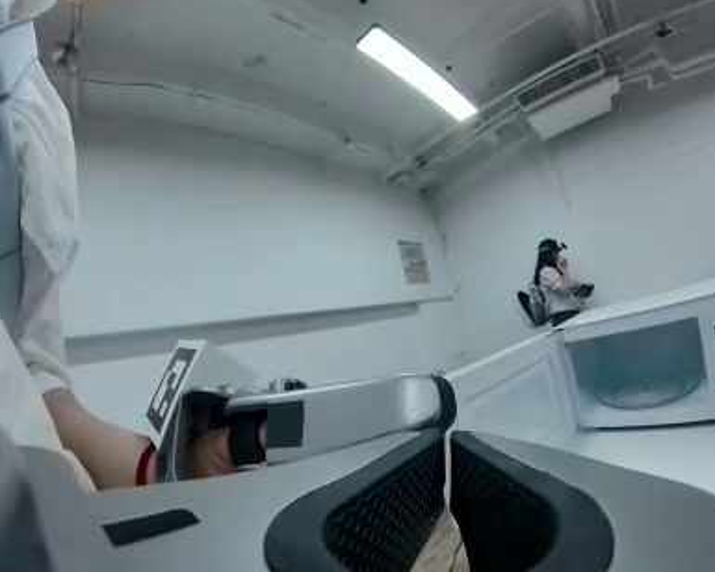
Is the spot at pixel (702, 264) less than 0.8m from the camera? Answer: nope
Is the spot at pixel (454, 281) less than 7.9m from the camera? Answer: yep
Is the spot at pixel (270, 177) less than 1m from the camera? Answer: nope
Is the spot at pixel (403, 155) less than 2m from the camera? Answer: nope
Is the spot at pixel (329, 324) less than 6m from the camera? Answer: yep
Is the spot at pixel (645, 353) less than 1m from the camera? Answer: yep
